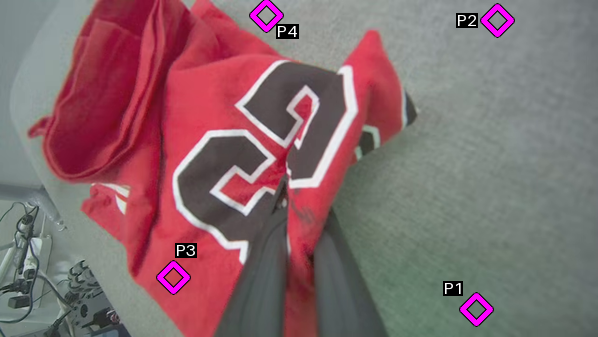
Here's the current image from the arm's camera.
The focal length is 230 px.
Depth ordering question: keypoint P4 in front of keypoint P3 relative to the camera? no
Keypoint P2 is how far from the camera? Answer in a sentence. In camera coordinates, keypoint P2 has a depth of 5 inches.
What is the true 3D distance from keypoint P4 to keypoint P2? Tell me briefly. Straight-line distance, keypoint P4 to keypoint P2: 6 inches.
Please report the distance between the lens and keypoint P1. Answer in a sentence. In camera coordinates, keypoint P1 has a depth of 4 inches.
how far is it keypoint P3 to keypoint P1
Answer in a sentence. Keypoint P3 and keypoint P1 sit about 6 inches from each other.
